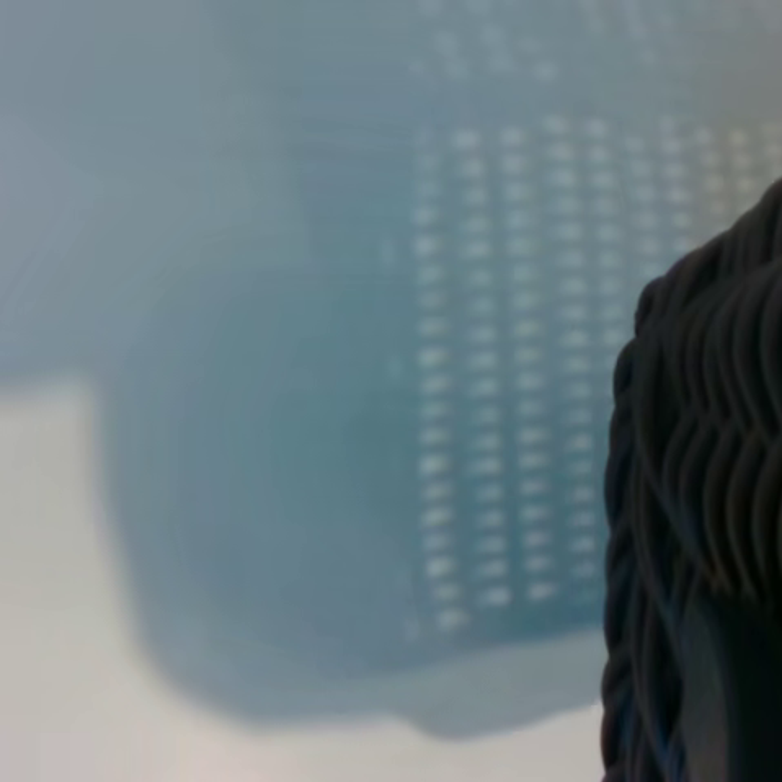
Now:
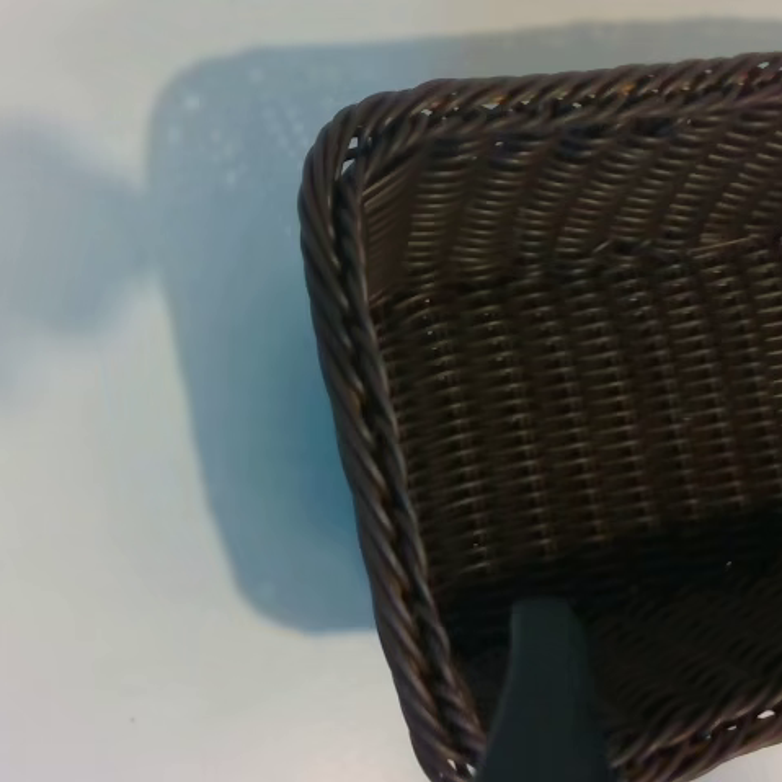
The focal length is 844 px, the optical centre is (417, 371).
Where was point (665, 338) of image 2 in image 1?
out of view
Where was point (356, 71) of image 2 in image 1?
[689, 37]
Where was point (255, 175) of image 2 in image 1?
[509, 168]
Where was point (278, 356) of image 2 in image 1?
[474, 469]
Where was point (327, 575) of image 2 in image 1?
out of view
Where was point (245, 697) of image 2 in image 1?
out of view
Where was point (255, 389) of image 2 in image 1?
[430, 517]
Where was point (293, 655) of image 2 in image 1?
out of view
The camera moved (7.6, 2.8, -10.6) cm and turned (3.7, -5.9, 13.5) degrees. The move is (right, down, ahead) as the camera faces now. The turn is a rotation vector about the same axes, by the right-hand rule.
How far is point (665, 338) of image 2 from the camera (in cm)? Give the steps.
Same point in image 1: out of view, so can't triangulate
Depth ~ 28.7 cm
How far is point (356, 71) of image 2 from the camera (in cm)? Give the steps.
Same point in image 1: (689, 37)
Lens distortion: small
Without the rotation = (689, 37) rotated by (-3.7, 5.9, -13.5) degrees = (698, 24)
Shift in x = 698 - 356 = 342 px
Pixels from centre = 698 - 417 = 281 px
Depth = (focal length * move right - pixels from centre * move ahead) / shift = (844 * 7.6 - 281 * (-10.6)) / 342 = (6414.4 - (-2978.6)) / 342 = 9393 / 342 = 27.5 cm
